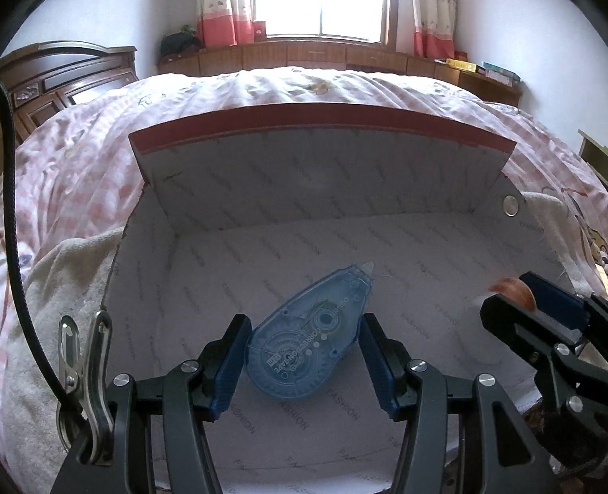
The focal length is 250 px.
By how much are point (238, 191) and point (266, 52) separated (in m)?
2.185

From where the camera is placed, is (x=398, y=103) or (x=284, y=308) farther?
(x=398, y=103)

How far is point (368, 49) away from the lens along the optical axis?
1.622 meters

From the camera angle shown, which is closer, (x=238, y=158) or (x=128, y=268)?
(x=128, y=268)

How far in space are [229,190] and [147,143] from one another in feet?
0.209

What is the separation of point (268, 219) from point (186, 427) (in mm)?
149

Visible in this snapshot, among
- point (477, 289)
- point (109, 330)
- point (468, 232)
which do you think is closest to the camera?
point (109, 330)

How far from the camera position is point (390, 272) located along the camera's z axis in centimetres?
15.8

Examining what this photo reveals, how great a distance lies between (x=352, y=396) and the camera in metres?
0.109

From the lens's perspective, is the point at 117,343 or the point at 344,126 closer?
the point at 117,343

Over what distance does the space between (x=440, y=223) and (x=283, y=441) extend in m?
0.198

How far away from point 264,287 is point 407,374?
0.102 meters

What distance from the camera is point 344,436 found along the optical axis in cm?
9.5

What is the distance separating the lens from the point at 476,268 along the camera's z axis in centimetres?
16.0

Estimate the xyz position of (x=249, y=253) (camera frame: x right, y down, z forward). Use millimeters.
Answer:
(-38, 5, 167)

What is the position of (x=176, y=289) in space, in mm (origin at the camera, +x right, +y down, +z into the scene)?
(-87, 28, 149)

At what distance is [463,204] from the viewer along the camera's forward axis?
18.7 cm

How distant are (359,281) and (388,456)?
0.322 feet

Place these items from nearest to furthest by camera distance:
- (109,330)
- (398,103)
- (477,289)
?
(109,330) → (477,289) → (398,103)

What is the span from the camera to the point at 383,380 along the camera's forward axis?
0.243 ft

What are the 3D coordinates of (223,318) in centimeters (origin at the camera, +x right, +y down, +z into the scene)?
(-4.9, 4.3, 13.7)

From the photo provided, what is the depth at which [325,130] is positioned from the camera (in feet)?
0.424

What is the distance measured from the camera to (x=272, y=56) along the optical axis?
161.8 cm
